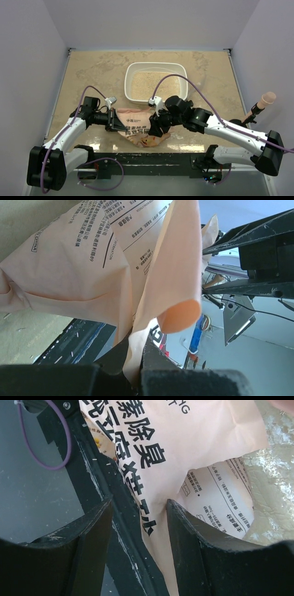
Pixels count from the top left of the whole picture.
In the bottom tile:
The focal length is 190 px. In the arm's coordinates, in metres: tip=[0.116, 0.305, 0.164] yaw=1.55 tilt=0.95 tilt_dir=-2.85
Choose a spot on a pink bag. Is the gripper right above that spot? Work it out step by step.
Pink bag: at (200, 433)
Spot straight below the gripper: (138, 504)
Gap right in the picture ≈ 0.044 m
Gap up in the picture ≈ 0.054 m
Picture right, in the arm's axes = (cos(yaw), sin(yaw)) = (cos(1.55), sin(1.55)) = (0.021, 1.000)
Picture up, in the arm's axes = (-sin(yaw), cos(yaw)) = (-1.000, 0.021)
Move = gap right × picture right + gap up × picture up = 0.044 × (0.021, 1.000) + 0.054 × (-1.000, 0.021) = (-0.053, 0.045) m
New position = tip + move = (0.116, 0.305) + (-0.053, 0.045) = (0.063, 0.350) m
Length of the move = √((-0.053)² + 0.045²) = 0.070 m
Lined up (within 0.02 m)? 0.070 ≥ 0.02, so no
